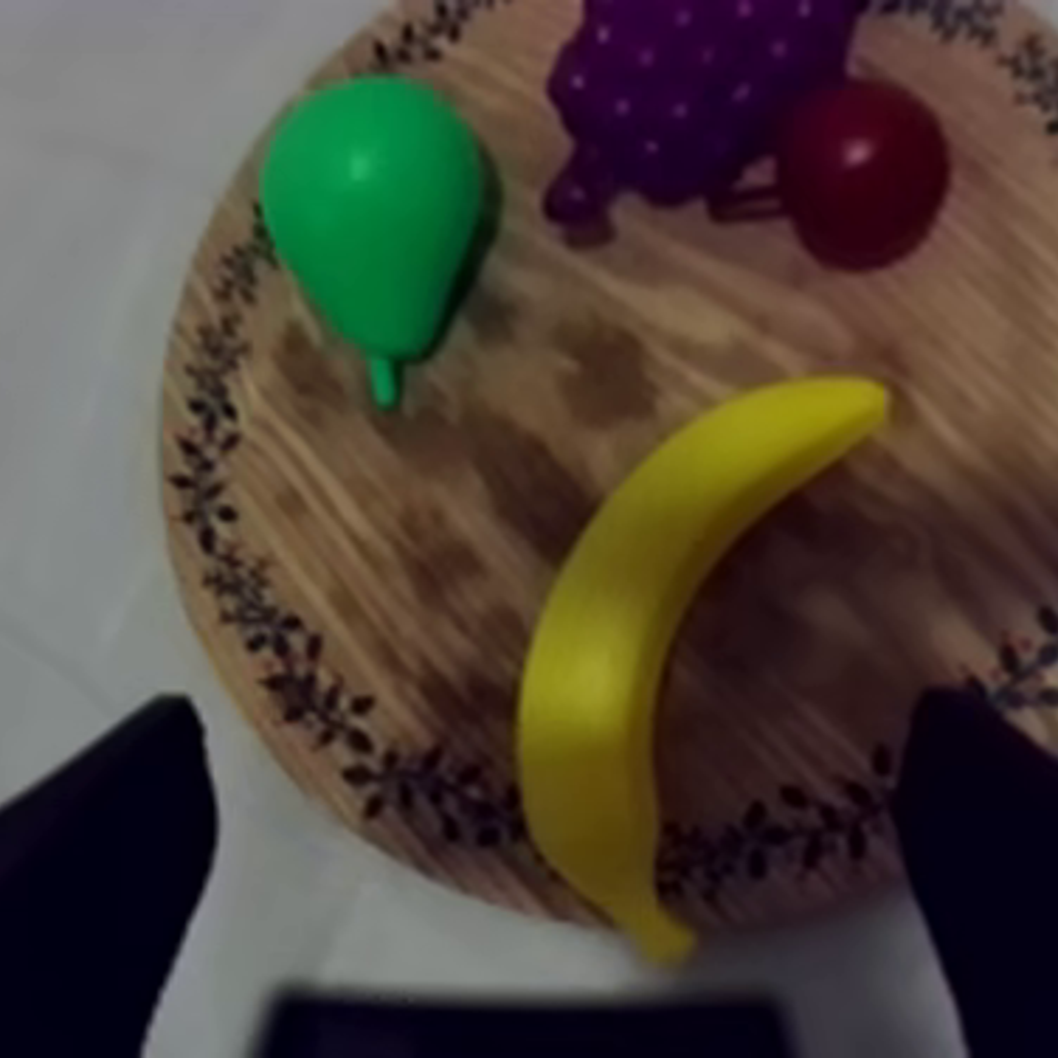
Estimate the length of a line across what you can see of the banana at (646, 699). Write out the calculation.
Physical size ≈ 12.6 cm
Edges: (577, 888), (761, 389)
Size in pixels = √((761 − 577)² + (888 − 389)²) = 532 px
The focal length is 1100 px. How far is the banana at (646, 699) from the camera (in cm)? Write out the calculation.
Depth = focal length × physical size / size in pixels = 1100 × 12.6 / 532 = 26.1 cm
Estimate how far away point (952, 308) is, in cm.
27.6
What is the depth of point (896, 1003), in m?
0.252
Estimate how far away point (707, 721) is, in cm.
27.1
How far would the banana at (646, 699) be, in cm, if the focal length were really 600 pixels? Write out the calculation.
Depth = focal length × physical size / size in pixels = 600 × 12.6 / 532 = 14.2 cm
